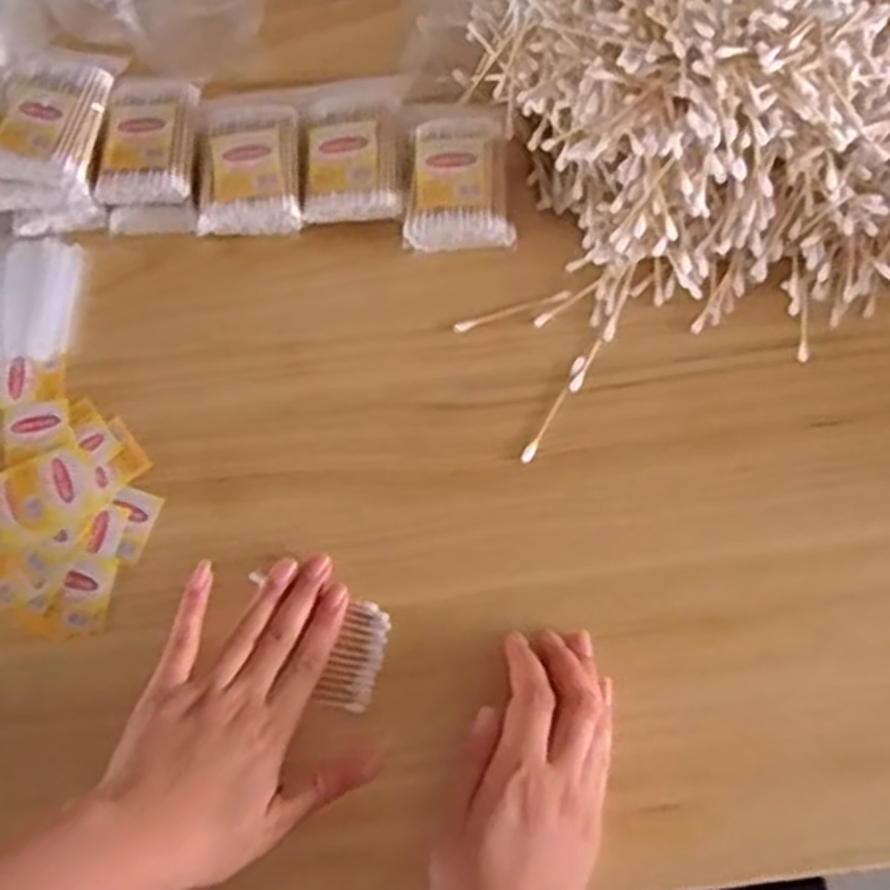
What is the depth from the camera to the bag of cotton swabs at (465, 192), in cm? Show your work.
Opposite edges: (458, 116), (458, 251)
Real span across the view ≈ 8.0 cm
Apparent span = 251 − 116 = 135 px
Focal length ≈ 1020 px
Depth = focal length × real span ÷ apparent span = 1020 × 8.0 ÷ 135 = 60.4 cm
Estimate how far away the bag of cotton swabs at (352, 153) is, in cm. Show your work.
Opposite edges: (352, 96), (352, 222)
Real span across the view ≈ 7.6 cm
Apparent span = 222 − 96 = 126 px
Depth = focal length × real span ÷ apparent span = 1020 × 7.6 ÷ 126 = 61.5 cm
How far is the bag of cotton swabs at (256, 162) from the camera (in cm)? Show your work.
Opposite edges: (249, 106), (249, 236)
Real span across the view ≈ 7.8 cm
Apparent span = 236 − 106 = 130 px
Depth = focal length × real span ÷ apparent span = 1020 × 7.8 ÷ 130 = 61.2 cm
